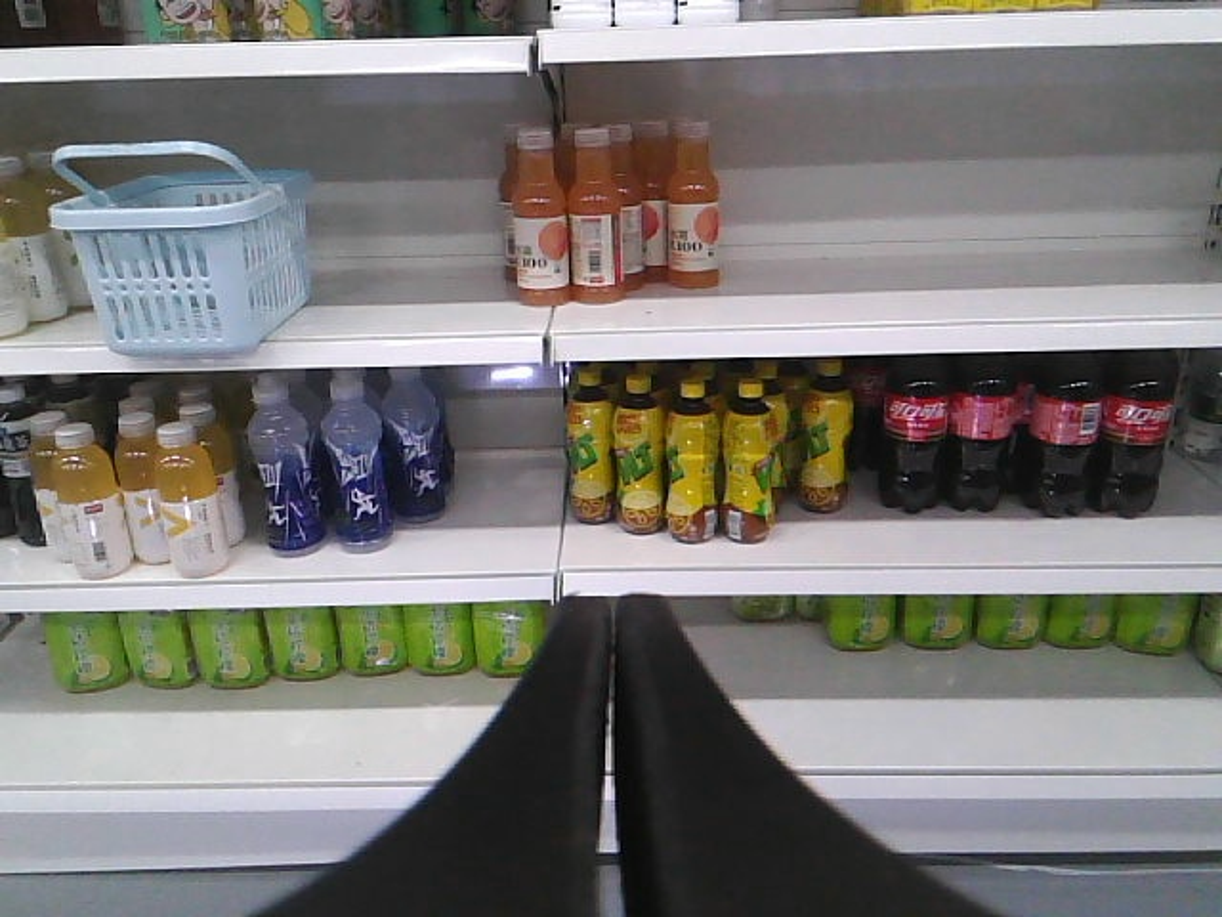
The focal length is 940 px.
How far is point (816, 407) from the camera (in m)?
1.18
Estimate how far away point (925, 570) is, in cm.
110.5
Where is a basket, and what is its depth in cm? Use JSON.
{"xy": [193, 256], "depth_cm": 91.9}
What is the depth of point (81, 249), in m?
0.92
